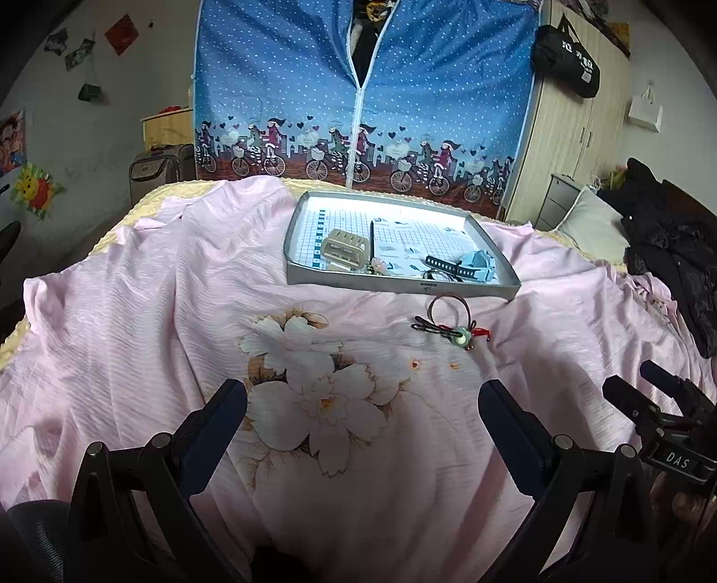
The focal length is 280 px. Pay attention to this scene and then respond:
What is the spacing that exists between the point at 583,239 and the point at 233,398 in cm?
110.2

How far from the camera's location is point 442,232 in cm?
51.0

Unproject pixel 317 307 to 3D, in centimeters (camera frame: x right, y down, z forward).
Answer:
(-4.8, 0.6, 30.5)

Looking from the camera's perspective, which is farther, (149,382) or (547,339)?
(547,339)

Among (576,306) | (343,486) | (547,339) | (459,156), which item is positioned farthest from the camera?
(459,156)

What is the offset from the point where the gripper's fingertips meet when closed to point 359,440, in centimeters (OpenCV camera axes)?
(0.0, 5.9, 4.1)

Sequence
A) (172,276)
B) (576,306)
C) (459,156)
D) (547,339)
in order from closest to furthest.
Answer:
1. (172,276)
2. (547,339)
3. (576,306)
4. (459,156)

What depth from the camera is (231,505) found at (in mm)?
117

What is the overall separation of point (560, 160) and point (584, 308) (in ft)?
3.836

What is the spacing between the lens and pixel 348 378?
208mm

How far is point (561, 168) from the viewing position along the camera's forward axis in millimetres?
1046

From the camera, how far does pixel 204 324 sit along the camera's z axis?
237 millimetres

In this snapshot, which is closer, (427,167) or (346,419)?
(346,419)

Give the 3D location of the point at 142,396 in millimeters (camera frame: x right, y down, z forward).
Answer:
(-157, 68, 143)

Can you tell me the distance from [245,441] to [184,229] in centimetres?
31.6

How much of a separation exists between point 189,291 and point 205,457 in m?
0.238

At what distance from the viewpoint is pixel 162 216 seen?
430 millimetres

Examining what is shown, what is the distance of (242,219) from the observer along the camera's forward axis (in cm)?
38.4

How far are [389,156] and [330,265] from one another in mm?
874

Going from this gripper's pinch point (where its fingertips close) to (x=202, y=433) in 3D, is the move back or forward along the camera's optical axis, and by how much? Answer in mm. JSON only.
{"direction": "back", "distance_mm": 63}

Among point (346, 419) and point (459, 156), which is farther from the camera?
point (459, 156)

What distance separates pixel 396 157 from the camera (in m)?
1.035

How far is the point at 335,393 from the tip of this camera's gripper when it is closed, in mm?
73

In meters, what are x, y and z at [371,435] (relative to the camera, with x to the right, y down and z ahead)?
(0.008, 0.093, 0.177)

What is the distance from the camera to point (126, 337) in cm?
18.5

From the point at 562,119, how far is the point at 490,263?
1.288m

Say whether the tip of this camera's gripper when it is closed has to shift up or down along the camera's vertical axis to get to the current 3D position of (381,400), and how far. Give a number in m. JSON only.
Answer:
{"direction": "down", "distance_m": 0.039}
